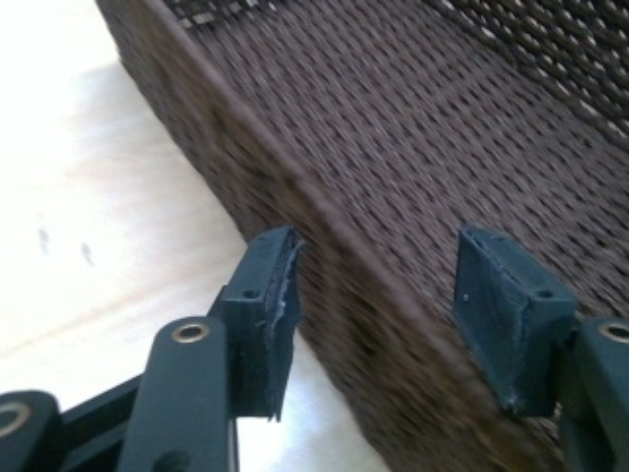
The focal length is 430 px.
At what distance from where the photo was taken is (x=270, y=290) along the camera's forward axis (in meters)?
0.08

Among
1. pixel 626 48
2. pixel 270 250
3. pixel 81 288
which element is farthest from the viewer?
pixel 626 48

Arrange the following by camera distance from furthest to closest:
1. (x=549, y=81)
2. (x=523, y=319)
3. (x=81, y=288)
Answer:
(x=549, y=81)
(x=81, y=288)
(x=523, y=319)

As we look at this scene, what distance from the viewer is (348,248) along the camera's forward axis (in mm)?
103

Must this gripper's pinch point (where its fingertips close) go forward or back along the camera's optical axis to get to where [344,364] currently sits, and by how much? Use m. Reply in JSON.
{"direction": "forward", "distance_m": 0.058}

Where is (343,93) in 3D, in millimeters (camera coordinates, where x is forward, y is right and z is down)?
(296, 20, -99)

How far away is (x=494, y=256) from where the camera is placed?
0.09 metres

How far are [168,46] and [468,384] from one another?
0.19 m

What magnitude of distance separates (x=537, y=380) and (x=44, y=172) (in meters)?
0.29

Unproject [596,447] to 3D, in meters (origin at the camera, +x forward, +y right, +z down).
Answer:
(0.061, 0.042, 0.032)

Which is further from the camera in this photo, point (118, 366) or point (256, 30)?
point (256, 30)

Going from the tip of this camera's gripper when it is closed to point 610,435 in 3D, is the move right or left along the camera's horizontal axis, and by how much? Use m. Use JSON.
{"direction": "right", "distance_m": 0.023}

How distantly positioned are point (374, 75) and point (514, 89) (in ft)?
0.33

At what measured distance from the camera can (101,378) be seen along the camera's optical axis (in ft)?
0.66

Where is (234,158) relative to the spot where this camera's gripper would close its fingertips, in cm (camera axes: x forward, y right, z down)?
(7.2, -4.9, -4.1)

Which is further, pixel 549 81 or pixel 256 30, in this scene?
pixel 256 30

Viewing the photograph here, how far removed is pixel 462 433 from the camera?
0.291 feet

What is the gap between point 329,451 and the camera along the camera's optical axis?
0.600 ft

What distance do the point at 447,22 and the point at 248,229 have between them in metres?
0.26

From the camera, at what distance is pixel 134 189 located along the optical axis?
262 millimetres

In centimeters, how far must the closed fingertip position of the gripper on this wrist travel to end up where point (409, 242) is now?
12.0

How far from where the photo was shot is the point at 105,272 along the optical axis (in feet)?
0.76

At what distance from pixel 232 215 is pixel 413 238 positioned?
0.10 metres

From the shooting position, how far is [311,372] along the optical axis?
20.0 cm

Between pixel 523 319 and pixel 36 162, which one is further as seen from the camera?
pixel 36 162

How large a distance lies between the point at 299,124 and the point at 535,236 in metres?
0.16

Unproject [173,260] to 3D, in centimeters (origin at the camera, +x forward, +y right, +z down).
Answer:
(23.5, -7.6, 1.3)
